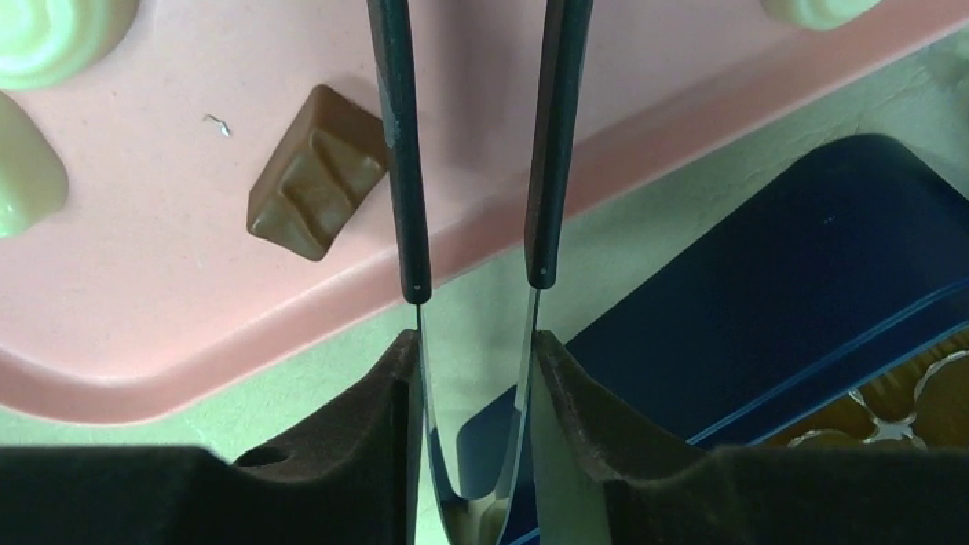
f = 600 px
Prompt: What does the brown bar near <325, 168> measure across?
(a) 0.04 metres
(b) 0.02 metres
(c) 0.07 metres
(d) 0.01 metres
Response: (b)

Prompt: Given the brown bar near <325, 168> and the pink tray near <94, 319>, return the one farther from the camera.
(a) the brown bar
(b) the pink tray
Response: (b)

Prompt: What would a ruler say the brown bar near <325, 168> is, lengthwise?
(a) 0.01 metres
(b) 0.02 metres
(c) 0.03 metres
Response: (c)

